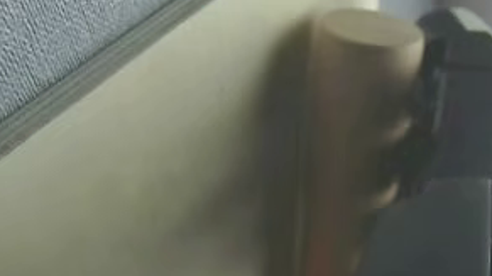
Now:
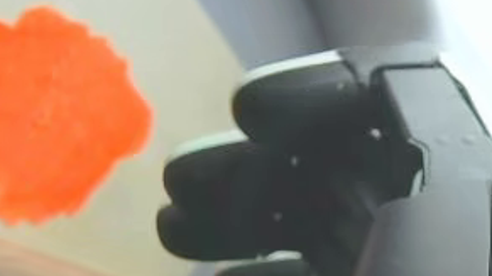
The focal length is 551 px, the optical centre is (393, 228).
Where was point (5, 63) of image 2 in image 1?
out of view
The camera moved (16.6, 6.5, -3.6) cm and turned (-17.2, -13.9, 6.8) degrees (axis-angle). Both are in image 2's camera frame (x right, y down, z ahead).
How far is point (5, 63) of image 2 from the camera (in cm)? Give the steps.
In image 1: out of view, so can't triangulate
Depth by eye ≈ 22.9 cm
